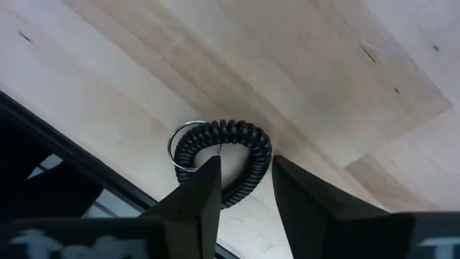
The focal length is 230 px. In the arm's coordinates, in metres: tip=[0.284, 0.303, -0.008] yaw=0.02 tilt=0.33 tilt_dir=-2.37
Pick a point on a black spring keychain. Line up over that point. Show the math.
Black spring keychain: pixel (214, 133)
Spot straight below the gripper: (252, 169)
Offset right in the image ≈ -0.018 m
Offset up in the image ≈ 0.018 m
Image right, in the arm's axes = (cos(yaw), sin(yaw)) = (cos(0.02), sin(0.02)) = (1.000, 0.020)
Image up, in the arm's axes = (-sin(yaw), cos(yaw)) = (-0.020, 1.000)
Move = offset right * image right + offset up * image up = -0.018 * (1.000, 0.020) + 0.018 * (-0.020, 1.000) = (-0.018, 0.018) m
Target = tip + move = (0.284, 0.303) + (-0.018, 0.018) = (0.266, 0.321) m
Distance to move = sqrt((-0.018)^2 + 0.018^2) = 0.025 m
Already lined up (within 0.02 m)? 0.025 >= 0.02, so no
